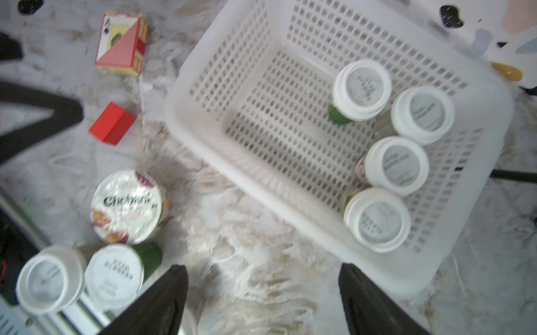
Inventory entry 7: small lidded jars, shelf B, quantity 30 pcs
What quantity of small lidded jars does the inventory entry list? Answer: The entry lists 30 pcs of small lidded jars.
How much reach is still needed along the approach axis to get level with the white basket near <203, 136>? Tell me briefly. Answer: About 154 millimetres.
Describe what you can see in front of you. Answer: A pale plastic basket with small holes in its base sits on a marbled surface, holding four small containers with white lids. To the left are more lidded containers, a small red block and a small box with red and yellow on it. Dark gripper parts show at the bottom edge of the view.
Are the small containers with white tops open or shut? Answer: Shut
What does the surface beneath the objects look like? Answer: Grey and white, marble-patterned
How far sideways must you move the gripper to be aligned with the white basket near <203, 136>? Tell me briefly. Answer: It's 75 millimetres left.
